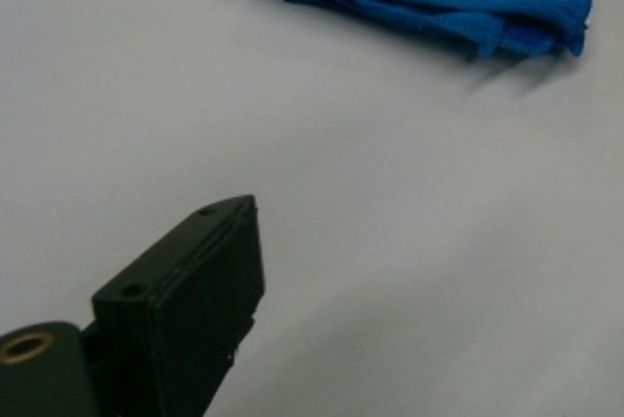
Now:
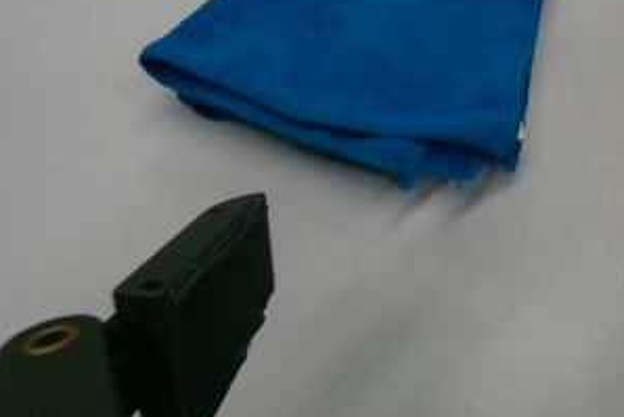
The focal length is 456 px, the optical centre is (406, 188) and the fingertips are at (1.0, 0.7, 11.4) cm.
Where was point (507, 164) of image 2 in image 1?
[574, 48]
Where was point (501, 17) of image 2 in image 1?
out of view
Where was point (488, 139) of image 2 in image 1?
[564, 13]
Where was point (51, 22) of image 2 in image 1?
out of view
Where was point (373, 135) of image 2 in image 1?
[453, 9]
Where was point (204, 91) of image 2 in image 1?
out of view
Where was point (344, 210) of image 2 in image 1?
[421, 80]
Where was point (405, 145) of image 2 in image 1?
[483, 19]
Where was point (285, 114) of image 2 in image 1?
out of view
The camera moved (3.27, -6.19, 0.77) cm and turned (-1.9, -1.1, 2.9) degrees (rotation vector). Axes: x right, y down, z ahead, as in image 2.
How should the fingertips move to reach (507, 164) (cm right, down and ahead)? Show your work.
Same point in image 1: (574, 48)
Lens distortion: small
Without the rotation = (574, 48) rotated by (1.9, 1.1, -2.9) degrees = (578, 21)
Parallax in y = 21 − 164 = -143 px
Pixels from centre = 21 − 188 = -167 px
Depth = (focal length × move down − pixels from centre × move ahead) ÷ parallax = (456 × (-6.19) − (-167) × 0.77) ÷ (-143) = (-2822.64 − (-128.59)) ÷ (-143) = -2694.05 ÷ (-143) = 18.8 cm
Right of the camera = (x − centre x) × depth ÷ focal length = (507 − 406) × 18.8 ÷ 456 = 4.2 cm
Down from the camera = (y − centre y) × depth ÷ focal length = (164 − 188) × 18.8 ÷ 456 = -1.0 cm
From the fingertips = (right, down, depth) − fingertips = (4.2, -1.0, 18.8) − (1.0, 0.7, 11.4) = (3.2, -1.7, 7.4) cm
Between the fingers? no
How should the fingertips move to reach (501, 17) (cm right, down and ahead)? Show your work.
Same point in image 1: out of view, so can't triangulate
Estimated depth ≈ 22.9 cm
Right of the camera = (x − centre x) × depth ÷ focal length = (501 − 406) × 22.9 ÷ 456 = 4.8 cm
Down from the camera = (y − centre y) × depth ÷ focal length = (17 − 188) × 22.9 ÷ 456 = -8.6 cm
From the fingertips = (right, down, depth) − fingertips = (4.8, -8.6, 22.9) − (1.0, 0.7, 11.4) = (3.8, -9.3, 11.5) cm
Between the fingers? no
